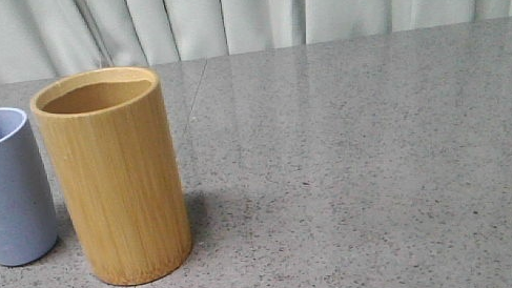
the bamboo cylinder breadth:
7.6 cm
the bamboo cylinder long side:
15.0 cm
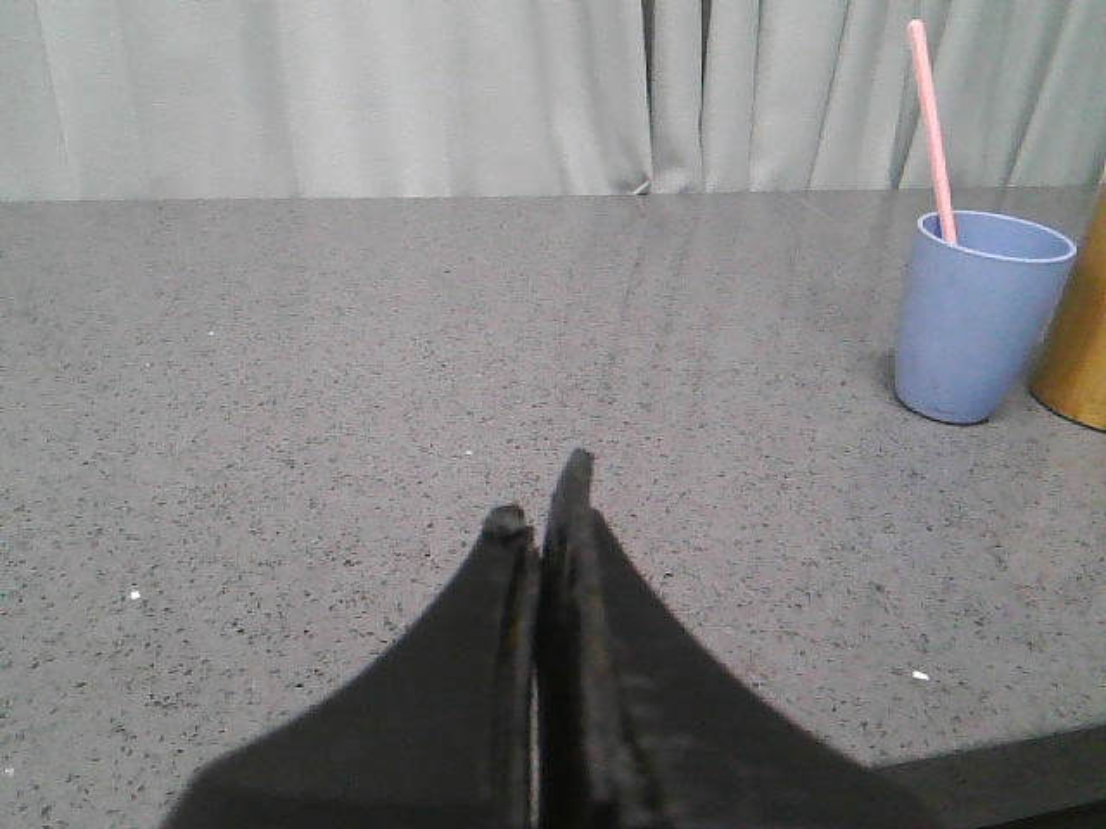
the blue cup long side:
12.0 cm
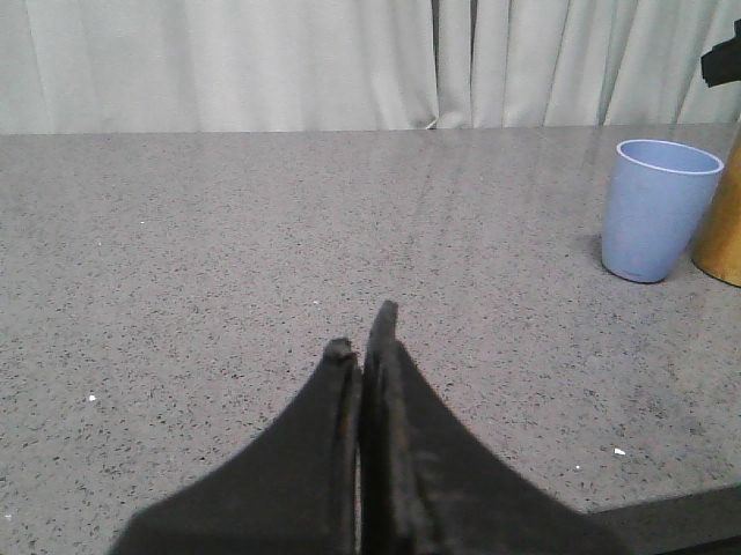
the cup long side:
12.0 cm
